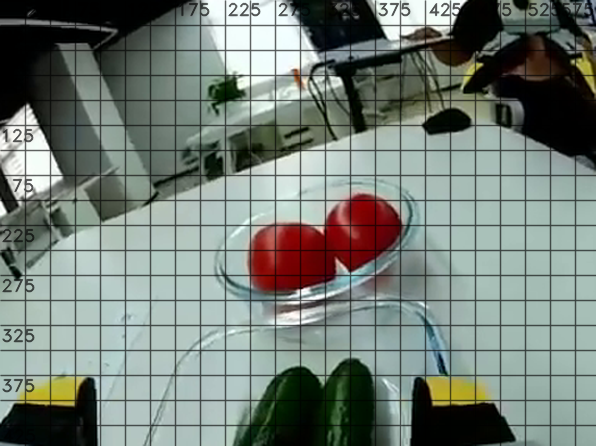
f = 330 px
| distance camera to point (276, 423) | 138 mm |
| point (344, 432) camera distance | 128 mm |
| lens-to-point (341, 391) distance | 150 mm |
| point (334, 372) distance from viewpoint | 164 mm |
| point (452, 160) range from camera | 432 mm |
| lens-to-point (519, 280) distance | 210 mm |
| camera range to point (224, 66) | 3953 mm |
